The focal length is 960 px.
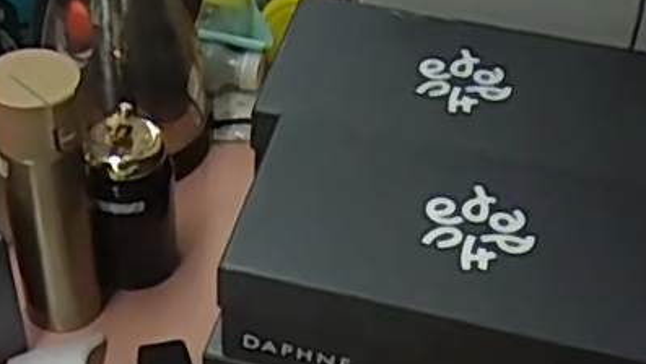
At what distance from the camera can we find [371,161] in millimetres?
664

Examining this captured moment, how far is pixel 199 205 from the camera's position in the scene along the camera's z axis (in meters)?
0.914

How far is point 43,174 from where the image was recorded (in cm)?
66.6

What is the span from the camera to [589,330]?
571 millimetres

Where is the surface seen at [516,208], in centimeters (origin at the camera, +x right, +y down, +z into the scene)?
(12.5, 1.8, 63.9)

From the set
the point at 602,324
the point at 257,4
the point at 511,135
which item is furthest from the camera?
the point at 257,4

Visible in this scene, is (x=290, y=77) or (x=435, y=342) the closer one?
(x=435, y=342)

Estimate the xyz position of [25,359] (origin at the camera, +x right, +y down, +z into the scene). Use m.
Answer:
(-0.231, 0.138, 0.727)

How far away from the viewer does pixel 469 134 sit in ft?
2.312

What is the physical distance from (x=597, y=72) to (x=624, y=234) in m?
0.184

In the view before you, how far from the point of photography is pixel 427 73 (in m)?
0.753

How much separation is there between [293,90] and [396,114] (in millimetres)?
77

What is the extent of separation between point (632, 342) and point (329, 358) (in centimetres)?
18.5

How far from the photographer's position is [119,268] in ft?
2.622

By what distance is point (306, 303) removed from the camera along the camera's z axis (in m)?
0.593

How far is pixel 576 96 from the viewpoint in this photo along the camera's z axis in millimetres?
740

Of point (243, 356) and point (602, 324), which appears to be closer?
point (602, 324)

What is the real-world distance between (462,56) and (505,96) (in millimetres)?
51

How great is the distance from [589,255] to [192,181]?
0.437 m

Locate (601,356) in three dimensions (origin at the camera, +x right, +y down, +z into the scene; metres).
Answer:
(0.161, 0.102, 0.567)

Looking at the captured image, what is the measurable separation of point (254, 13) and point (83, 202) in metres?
0.337

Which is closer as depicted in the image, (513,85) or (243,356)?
(243,356)

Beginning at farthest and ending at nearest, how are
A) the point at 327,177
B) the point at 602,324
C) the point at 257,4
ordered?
the point at 257,4 → the point at 327,177 → the point at 602,324
